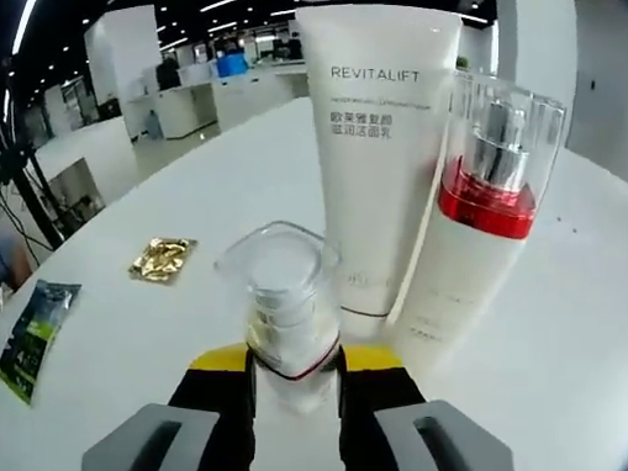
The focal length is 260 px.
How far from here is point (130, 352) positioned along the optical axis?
0.15 m

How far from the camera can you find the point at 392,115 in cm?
8.2

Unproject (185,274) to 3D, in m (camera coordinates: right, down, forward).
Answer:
(-0.120, 0.037, 0.223)

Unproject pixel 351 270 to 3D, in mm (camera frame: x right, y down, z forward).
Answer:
(19, 18, 129)

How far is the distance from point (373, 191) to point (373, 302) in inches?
2.68

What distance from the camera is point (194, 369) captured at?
7.7 cm

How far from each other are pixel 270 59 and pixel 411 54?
5776 millimetres

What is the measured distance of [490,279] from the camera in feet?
0.27

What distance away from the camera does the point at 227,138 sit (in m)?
0.52

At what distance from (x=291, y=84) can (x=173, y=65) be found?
171.4cm

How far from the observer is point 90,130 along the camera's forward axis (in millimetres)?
1305

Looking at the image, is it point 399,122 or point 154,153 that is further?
point 154,153

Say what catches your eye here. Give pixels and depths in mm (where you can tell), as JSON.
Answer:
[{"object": "red-collared pump bottle", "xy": [480, 212], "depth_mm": 70}, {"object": "clear-capped bottle", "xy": [284, 298]}, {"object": "white revitalift tube", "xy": [374, 151], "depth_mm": 90}]

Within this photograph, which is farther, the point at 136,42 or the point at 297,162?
the point at 136,42

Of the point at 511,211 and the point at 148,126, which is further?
the point at 148,126

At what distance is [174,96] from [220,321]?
3.55 m

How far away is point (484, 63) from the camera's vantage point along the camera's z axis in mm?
3284

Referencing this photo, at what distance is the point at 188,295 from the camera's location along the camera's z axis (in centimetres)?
20.4
